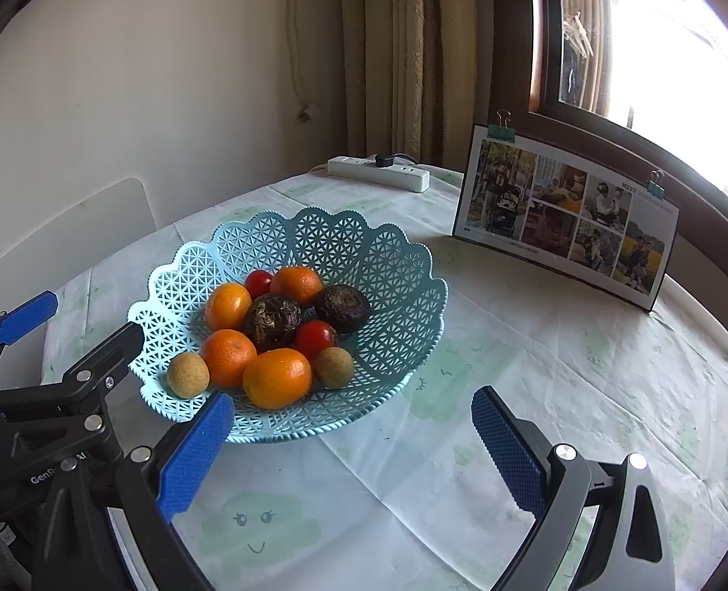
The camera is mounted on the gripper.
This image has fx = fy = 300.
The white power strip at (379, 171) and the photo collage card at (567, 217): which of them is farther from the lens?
The white power strip
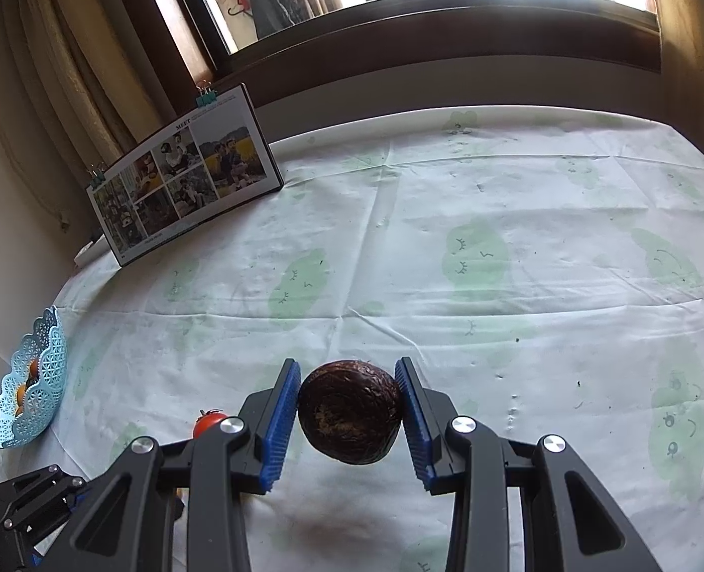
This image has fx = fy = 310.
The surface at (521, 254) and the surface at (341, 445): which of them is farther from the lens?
The surface at (521, 254)
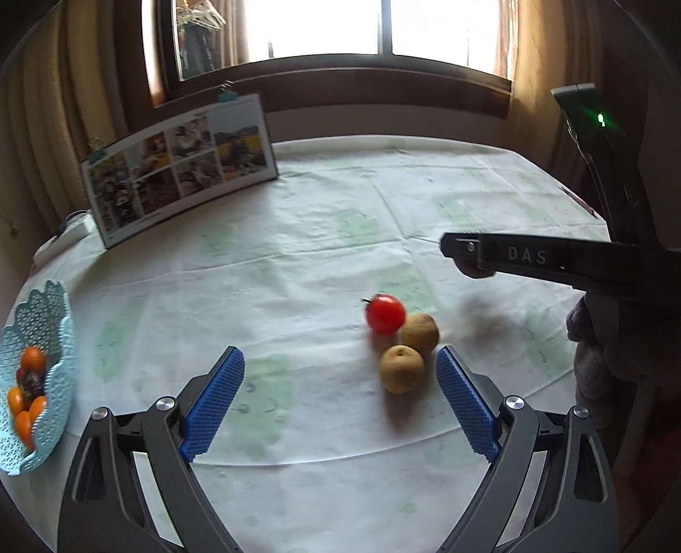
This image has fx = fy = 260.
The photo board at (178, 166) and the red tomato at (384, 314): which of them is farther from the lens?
The photo board
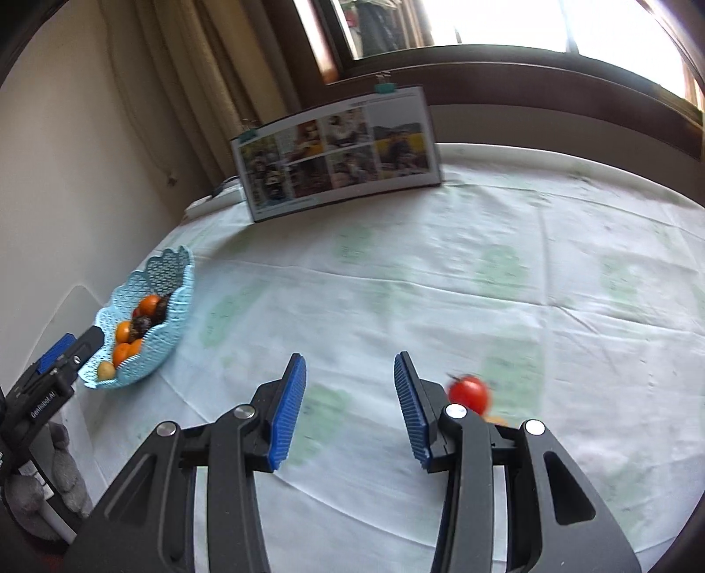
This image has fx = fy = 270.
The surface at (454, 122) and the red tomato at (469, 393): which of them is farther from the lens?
The surface at (454, 122)
